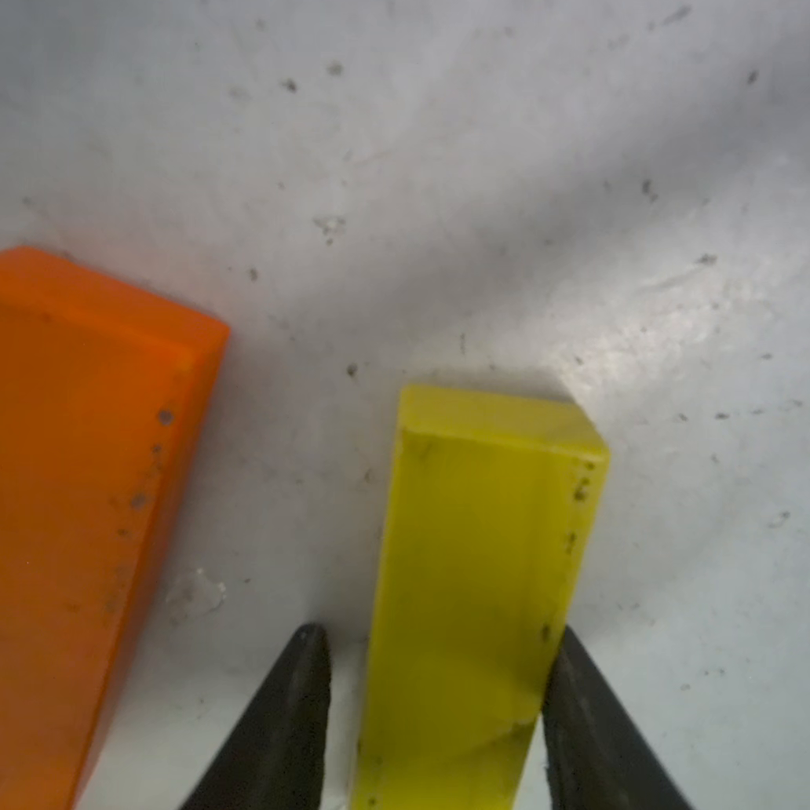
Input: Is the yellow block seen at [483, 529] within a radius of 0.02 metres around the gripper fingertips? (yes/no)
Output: No.
